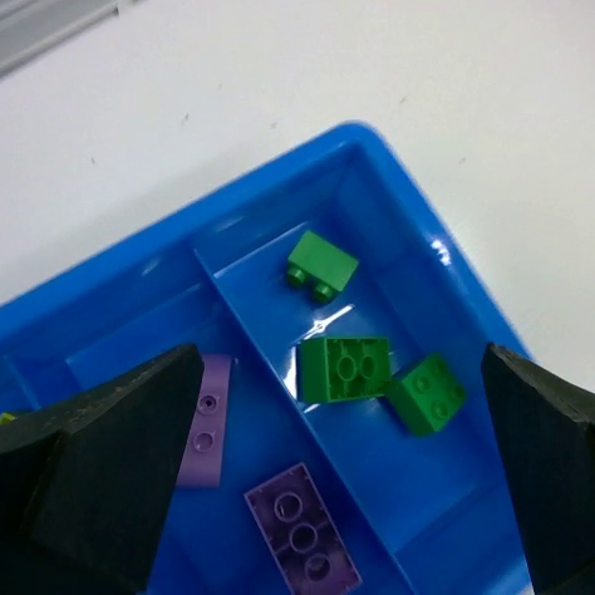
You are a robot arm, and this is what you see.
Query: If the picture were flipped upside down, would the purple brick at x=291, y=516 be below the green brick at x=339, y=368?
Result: no
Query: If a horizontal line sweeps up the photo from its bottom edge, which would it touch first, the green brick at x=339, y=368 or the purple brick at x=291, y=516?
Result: the purple brick
